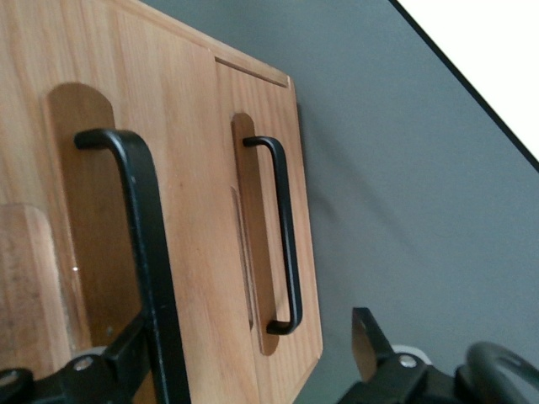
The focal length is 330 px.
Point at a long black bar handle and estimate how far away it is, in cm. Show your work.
Location: (131, 153)
Opposite edges: (106, 128), (187, 382)
Size in pixels = √((187 − 106)² + (382 − 128)²) = 267 px
True size ≈ 11.3 cm
Depth = focal length × true size / size in pixels = 330 × 11.3 / 267 = 14.0 cm
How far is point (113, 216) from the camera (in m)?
0.15
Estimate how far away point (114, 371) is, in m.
0.10
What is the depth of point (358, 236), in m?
0.38
